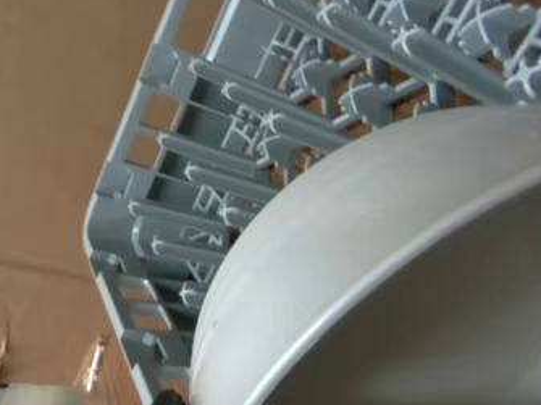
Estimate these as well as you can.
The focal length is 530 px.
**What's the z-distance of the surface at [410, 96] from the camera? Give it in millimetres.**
Estimated at 312 mm.

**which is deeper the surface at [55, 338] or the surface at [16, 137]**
The surface at [55, 338], it's more distant.

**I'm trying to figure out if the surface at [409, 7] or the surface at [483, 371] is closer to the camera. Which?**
The surface at [483, 371] is closer to the camera.

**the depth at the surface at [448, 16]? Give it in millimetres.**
About 290 mm from the camera.

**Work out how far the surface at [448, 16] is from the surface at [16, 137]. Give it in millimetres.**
343 mm

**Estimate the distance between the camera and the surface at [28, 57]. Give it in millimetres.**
That's 412 mm.

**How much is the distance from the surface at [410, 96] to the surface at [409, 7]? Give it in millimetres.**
It's about 47 mm.

